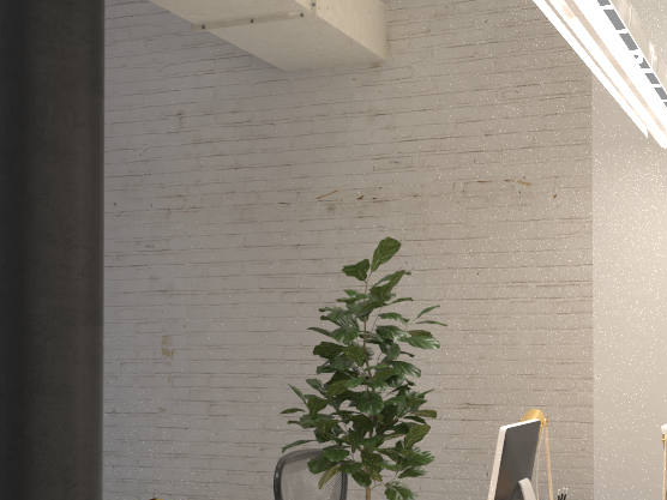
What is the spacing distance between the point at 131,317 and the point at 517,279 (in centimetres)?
229

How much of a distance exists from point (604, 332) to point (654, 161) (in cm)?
85

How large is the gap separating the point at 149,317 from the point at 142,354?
0.22 meters

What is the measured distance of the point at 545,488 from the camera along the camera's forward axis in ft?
16.6

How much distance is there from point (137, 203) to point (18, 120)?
1482mm

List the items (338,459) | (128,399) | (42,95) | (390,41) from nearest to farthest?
(338,459)
(42,95)
(390,41)
(128,399)

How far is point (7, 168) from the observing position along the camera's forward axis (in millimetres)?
4797

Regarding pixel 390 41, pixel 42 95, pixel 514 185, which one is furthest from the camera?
pixel 390 41

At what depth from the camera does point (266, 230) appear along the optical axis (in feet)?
19.2

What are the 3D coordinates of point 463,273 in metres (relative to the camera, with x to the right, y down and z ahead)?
(0.66, 0.12, 5.35)

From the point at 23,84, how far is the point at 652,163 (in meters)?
2.86

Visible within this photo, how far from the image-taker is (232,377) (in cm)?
587

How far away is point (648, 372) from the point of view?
193 inches

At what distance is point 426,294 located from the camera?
5424mm

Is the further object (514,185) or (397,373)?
(514,185)

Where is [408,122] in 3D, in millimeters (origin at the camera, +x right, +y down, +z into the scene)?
(390, -655, 5553)

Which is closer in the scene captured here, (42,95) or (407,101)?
(42,95)

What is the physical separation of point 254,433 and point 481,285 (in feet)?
4.94

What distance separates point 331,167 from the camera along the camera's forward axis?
18.8 feet

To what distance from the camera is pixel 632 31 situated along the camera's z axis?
3.21 meters

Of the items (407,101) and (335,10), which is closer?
(335,10)

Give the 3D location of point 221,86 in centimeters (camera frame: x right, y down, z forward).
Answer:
(-61, -90, 606)

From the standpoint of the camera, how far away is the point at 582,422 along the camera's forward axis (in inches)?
198
